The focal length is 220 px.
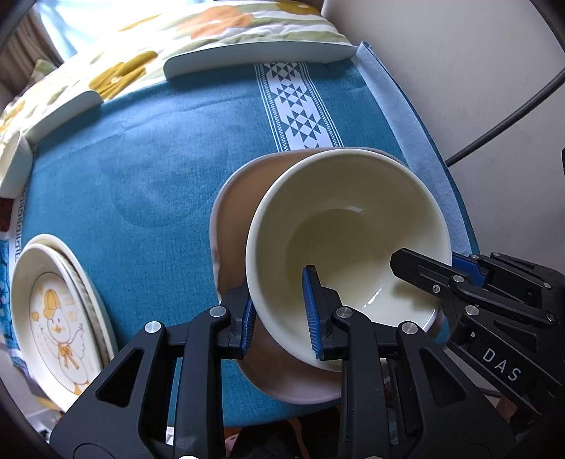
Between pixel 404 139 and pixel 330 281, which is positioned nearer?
pixel 330 281

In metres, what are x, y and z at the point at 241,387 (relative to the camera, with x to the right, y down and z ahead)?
(-0.032, 0.135, 0.130)

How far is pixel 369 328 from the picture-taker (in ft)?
0.21

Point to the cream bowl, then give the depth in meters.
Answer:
(348,243), 0.141 meters

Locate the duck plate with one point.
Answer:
(58, 317)

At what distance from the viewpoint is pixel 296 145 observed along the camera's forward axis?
7.51 inches

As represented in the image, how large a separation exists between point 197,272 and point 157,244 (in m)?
0.04

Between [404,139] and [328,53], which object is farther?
[328,53]

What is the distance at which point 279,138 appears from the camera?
7.53 inches

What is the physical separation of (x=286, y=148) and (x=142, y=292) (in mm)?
177

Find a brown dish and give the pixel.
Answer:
(231, 226)

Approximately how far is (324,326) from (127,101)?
11.53 inches

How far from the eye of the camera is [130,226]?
0.510 feet

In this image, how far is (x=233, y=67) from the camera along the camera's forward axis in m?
0.21

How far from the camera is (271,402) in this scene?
0.421 feet

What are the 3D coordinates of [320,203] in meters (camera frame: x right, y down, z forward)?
(0.024, -0.008, 0.133)

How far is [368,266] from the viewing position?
0.14m

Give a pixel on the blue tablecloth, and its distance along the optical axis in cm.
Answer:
[141, 169], 17.0 cm

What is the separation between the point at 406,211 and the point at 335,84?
18.5 cm

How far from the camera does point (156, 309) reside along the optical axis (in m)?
0.14

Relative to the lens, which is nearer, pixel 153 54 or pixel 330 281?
pixel 330 281
